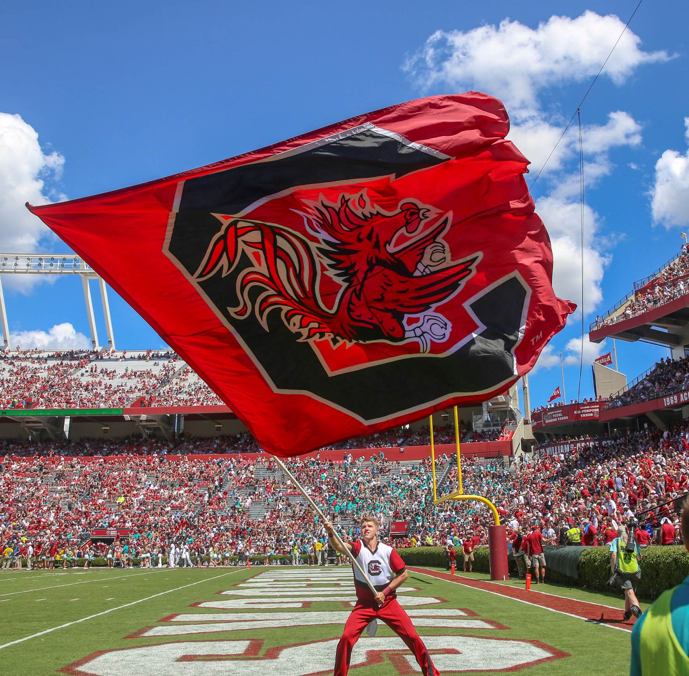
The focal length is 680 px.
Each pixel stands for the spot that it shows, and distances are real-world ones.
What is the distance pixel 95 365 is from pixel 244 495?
2579cm

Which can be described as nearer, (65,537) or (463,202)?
(463,202)

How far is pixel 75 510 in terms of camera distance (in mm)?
41969

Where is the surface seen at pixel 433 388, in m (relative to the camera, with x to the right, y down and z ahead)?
(0.92, 0.52, 6.95)

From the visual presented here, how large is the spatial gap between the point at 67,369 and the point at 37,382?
3.13 meters

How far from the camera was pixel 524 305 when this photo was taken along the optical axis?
7.07 m

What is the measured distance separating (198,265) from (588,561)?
13429mm

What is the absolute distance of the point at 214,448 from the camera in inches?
2046

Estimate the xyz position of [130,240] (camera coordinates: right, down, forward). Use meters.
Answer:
(-1.94, -0.88, 6.13)

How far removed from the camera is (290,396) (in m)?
6.79

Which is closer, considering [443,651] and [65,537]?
[443,651]

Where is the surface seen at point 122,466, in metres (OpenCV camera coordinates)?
(-15.59, 9.06, 47.62)

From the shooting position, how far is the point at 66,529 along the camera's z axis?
129 feet

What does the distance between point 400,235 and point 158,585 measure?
58.5 ft

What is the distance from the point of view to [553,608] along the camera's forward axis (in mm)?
12555

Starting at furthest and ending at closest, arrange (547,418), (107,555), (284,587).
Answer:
(547,418) > (107,555) > (284,587)

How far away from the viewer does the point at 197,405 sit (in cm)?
5178

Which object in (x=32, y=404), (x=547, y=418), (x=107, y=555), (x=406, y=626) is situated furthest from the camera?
(x=32, y=404)

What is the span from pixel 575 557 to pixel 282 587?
7658 millimetres

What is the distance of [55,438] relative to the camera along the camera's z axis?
5597 centimetres

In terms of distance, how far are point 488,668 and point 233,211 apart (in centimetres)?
533

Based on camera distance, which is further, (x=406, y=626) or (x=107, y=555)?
(x=107, y=555)

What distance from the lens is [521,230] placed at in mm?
7113
